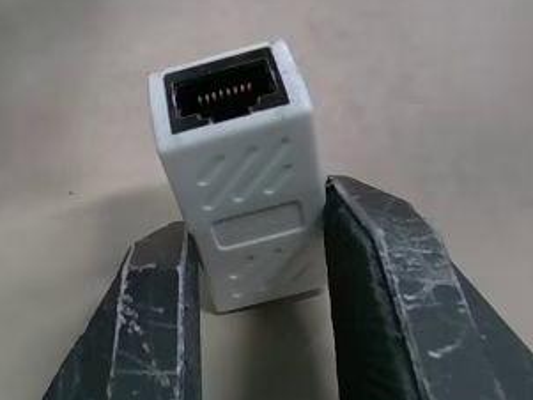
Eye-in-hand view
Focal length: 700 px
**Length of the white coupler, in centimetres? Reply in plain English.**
About 3.6cm.

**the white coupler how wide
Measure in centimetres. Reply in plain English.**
Something like 1.8cm.

